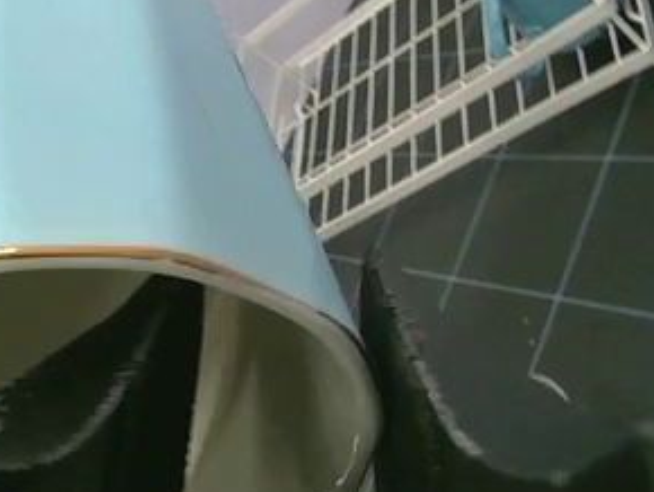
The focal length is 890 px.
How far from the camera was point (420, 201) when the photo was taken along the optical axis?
0.77 metres

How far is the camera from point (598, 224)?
61.3cm

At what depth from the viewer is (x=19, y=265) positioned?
0.09 metres

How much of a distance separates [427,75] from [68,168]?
73.3 centimetres

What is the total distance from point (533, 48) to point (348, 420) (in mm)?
490

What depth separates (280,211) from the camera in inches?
4.70

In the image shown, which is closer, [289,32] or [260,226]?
[260,226]

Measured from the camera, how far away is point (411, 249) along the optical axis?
0.75 meters

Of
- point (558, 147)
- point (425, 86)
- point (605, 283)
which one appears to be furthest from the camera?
point (425, 86)

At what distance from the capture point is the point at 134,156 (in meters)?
0.10

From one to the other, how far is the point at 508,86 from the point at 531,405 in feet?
2.12

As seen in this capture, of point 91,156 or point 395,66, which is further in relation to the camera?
point 395,66

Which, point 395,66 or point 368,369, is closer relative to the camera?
point 368,369

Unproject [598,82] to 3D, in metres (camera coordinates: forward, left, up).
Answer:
(0.597, -0.184, 0.112)

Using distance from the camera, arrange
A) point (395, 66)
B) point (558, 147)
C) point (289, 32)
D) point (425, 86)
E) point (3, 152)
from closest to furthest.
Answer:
point (3, 152) < point (558, 147) < point (425, 86) < point (395, 66) < point (289, 32)

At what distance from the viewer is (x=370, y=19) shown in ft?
3.00

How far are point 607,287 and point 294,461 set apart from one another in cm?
48.9

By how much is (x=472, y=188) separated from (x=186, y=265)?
644mm

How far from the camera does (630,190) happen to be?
604mm

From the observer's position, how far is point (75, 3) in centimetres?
12.6

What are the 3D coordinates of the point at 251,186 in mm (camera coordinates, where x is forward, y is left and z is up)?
(117, 10, 8)

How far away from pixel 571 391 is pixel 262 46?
0.58m

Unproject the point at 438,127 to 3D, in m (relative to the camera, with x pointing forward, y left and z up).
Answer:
(0.751, -0.095, 0.102)
